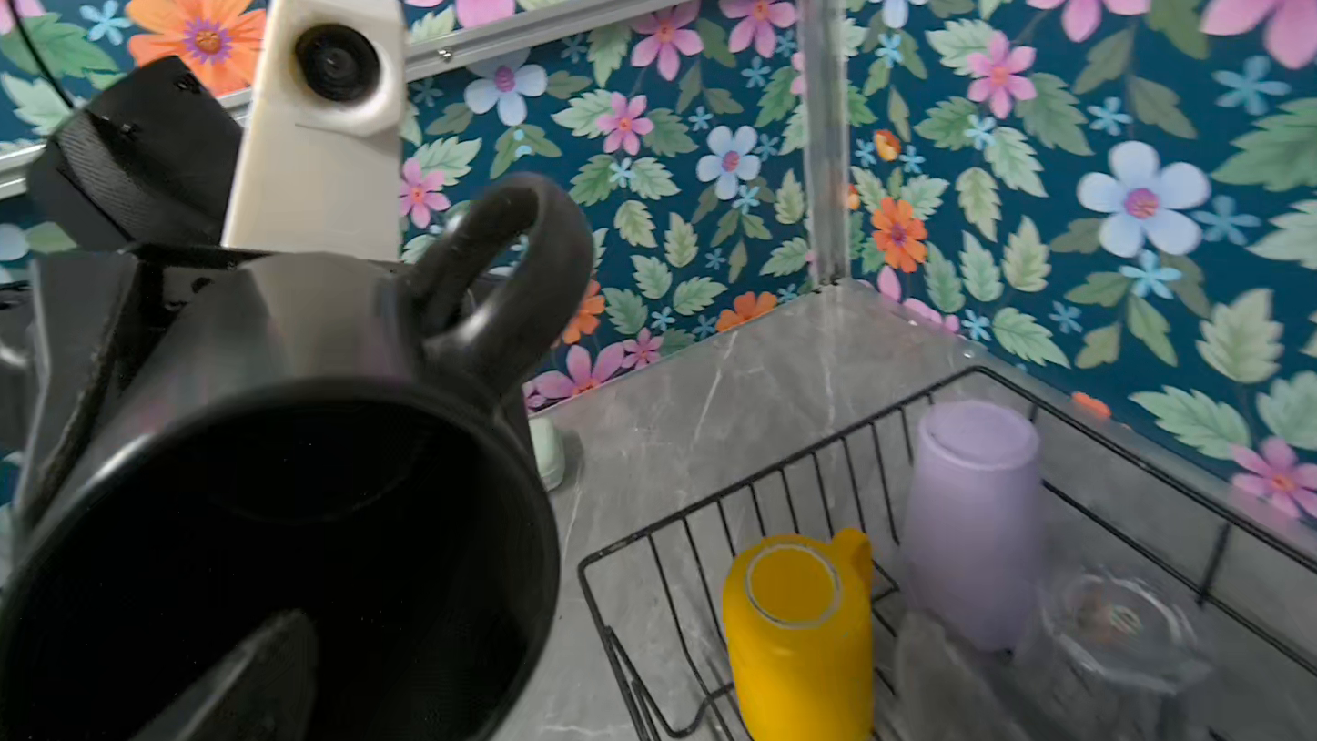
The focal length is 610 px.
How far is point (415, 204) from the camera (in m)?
0.668
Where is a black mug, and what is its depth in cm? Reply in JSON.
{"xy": [317, 394], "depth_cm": 8.6}
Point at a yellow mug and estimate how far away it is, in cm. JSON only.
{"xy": [796, 599], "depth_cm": 33.1}
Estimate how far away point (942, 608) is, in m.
0.387
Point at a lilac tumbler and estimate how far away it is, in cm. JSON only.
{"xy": [972, 523], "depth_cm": 35.3}
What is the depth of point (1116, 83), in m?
0.475
